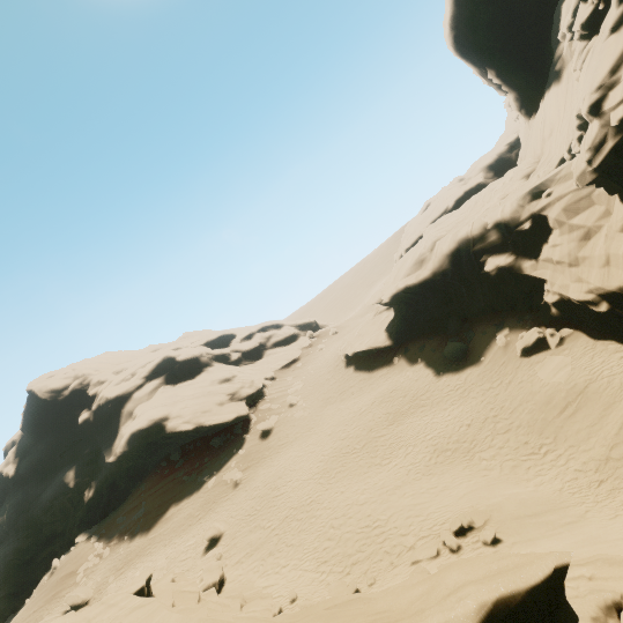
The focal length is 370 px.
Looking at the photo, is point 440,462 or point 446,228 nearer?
point 440,462

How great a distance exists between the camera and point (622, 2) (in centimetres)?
1305

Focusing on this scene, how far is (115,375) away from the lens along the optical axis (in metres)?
48.7

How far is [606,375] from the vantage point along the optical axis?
1580 centimetres

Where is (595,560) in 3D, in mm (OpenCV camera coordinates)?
(7155, 6299, 9664)

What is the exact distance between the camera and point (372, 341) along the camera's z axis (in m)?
34.0

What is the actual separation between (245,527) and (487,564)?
19.2 m

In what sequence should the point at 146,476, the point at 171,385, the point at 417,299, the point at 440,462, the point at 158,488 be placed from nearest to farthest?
1. the point at 440,462
2. the point at 417,299
3. the point at 158,488
4. the point at 146,476
5. the point at 171,385

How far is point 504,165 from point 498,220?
966 inches

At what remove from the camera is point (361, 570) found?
547 inches

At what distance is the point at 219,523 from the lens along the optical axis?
23660 millimetres

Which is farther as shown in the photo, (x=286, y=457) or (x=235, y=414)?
(x=235, y=414)

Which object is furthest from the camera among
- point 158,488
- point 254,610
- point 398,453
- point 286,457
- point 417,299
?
point 158,488

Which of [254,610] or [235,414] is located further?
[235,414]

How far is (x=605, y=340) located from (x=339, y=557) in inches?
599

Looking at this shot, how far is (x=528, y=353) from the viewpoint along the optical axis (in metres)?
20.5

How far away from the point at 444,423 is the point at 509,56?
2670 cm

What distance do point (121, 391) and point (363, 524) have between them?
37.6 meters

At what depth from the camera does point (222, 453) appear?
34422mm

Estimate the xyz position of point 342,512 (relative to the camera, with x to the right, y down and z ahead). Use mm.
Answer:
(1453, 9741, 17912)

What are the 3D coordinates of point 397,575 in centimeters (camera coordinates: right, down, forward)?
(287, 898, 1268)

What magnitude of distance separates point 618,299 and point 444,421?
1004 centimetres

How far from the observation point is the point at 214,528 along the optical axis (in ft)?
75.8
